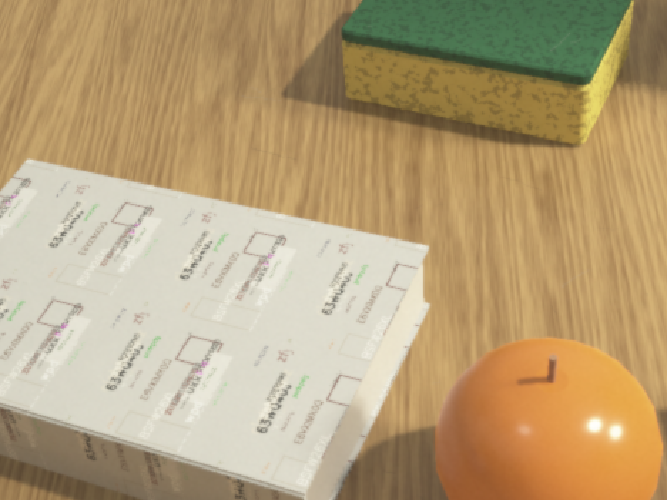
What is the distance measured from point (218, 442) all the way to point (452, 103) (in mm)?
221

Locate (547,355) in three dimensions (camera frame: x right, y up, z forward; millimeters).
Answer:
(65, -32, 402)

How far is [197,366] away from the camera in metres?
0.451

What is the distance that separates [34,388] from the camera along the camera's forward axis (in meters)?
0.448

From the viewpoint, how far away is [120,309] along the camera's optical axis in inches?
18.64

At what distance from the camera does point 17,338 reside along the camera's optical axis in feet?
1.529

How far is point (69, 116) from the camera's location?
61.4cm

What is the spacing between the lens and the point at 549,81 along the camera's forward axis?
0.556 metres

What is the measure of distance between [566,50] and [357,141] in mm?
97

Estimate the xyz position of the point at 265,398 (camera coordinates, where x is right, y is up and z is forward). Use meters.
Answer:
(-0.023, -0.050, 0.438)

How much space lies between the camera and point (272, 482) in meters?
0.413

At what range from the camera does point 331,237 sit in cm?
49.4

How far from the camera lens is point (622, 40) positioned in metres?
0.592

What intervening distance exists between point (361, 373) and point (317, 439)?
0.031 metres

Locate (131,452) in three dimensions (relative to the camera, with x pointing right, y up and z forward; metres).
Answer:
(-0.067, -0.067, 0.430)

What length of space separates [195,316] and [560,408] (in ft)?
0.469
